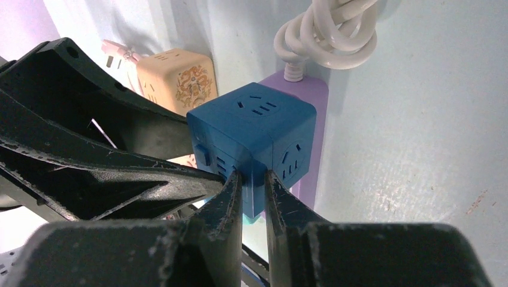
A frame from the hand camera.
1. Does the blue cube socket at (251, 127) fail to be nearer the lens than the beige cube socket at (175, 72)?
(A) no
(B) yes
(A)
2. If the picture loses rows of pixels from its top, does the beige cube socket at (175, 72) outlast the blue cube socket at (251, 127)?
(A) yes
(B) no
(B)
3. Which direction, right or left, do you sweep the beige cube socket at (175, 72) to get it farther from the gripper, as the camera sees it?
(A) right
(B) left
(B)
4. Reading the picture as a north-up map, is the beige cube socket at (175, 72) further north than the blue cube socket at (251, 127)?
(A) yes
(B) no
(A)
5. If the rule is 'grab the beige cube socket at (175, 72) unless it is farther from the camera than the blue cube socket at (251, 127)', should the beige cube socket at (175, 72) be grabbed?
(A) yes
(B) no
(B)
